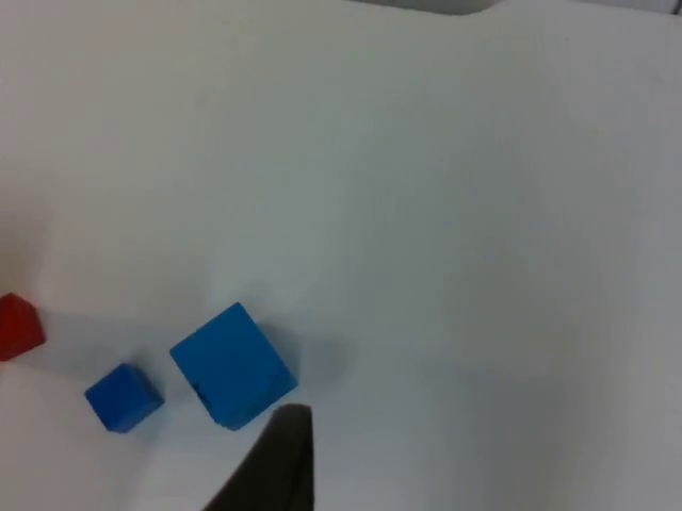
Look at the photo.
camera range to the small red cube at (x=18, y=326) (inches): 16
point-to-point distance the spot at (x=541, y=217)–the spot at (x=69, y=330) (inches): 12
the spot at (x=50, y=136) depth value (inches): 19
